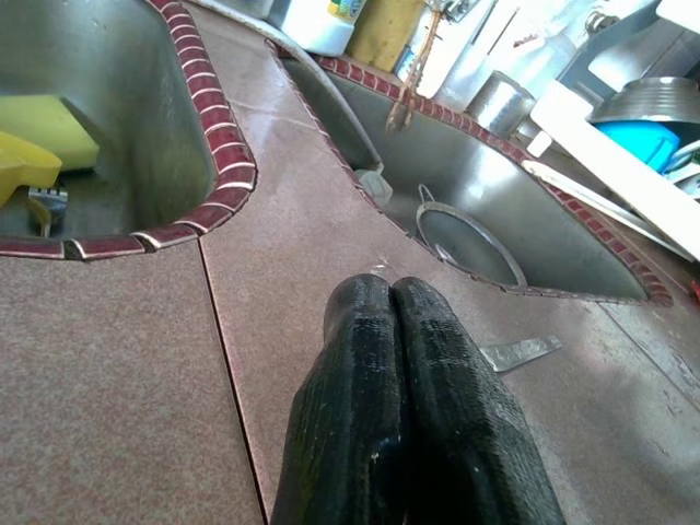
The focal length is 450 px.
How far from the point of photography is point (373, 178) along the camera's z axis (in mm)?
555

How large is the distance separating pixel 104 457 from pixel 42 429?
1.3 cm

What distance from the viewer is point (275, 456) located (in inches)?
4.27

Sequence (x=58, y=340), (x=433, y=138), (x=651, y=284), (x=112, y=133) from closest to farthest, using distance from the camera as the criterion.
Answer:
(x=58, y=340) < (x=112, y=133) < (x=651, y=284) < (x=433, y=138)

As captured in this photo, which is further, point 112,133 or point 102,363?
point 112,133

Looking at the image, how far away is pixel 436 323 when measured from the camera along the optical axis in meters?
0.076

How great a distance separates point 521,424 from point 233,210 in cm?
14.5

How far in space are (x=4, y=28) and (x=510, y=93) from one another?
1.807ft

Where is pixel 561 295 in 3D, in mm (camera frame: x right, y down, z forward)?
(137, 24, 290)

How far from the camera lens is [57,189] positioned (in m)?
0.328

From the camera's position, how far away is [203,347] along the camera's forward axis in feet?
0.398

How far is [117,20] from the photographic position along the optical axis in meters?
0.341

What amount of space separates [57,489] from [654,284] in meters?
0.541

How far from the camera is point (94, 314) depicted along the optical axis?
112 millimetres

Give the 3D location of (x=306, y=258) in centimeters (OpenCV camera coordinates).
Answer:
(-1.9, -0.1, 17.7)

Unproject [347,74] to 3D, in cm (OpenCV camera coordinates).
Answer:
(-0.8, -20.2, 47.9)

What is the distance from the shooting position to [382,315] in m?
0.078

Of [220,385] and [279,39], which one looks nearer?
[220,385]

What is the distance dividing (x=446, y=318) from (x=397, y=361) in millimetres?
15

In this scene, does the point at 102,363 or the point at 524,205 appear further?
the point at 524,205

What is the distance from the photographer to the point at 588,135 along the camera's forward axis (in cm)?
56.2

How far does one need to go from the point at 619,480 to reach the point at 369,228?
0.151 m

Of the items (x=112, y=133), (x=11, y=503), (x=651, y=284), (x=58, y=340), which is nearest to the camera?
(x=11, y=503)
